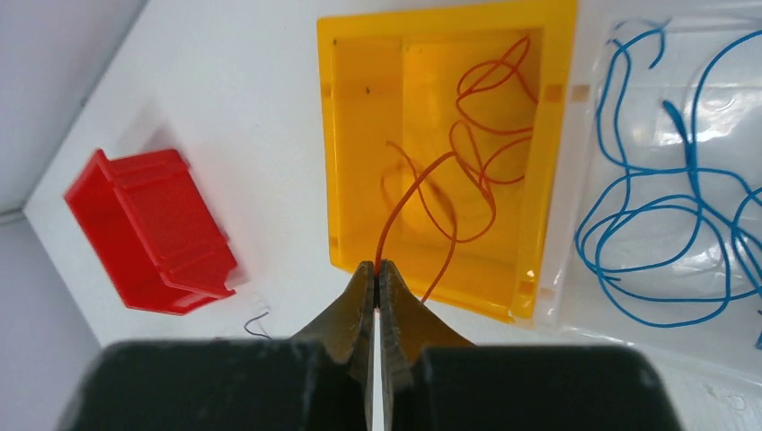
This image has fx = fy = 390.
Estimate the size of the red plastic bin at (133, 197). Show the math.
Actual span ~ 18.6 cm
Opposite edges: (114, 159), (193, 309)
Apparent span = sqrt((193 - 114)**2 + (309 - 159)**2) = 170 px
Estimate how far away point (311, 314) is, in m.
0.393
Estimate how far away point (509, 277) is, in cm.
25.9
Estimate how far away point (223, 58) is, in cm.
34.1
